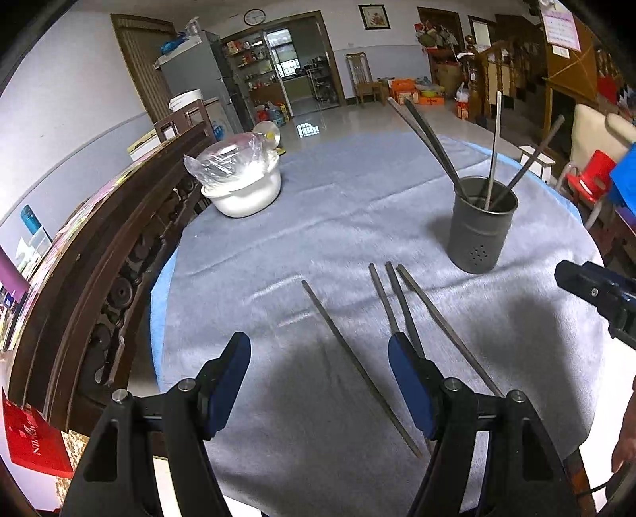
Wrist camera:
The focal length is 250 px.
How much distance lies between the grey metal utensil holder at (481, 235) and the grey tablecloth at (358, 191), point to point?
Straight line: 0.277 metres.
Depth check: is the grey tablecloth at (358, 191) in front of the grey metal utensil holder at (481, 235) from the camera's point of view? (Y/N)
N
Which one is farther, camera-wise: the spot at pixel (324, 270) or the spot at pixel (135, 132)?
Farther: the spot at pixel (135, 132)
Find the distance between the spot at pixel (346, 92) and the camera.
Its depth is about 3.584 metres.
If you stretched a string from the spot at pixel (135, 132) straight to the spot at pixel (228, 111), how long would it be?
approx 1.085 metres
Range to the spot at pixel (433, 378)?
It's roughly 0.075 metres from the lens.
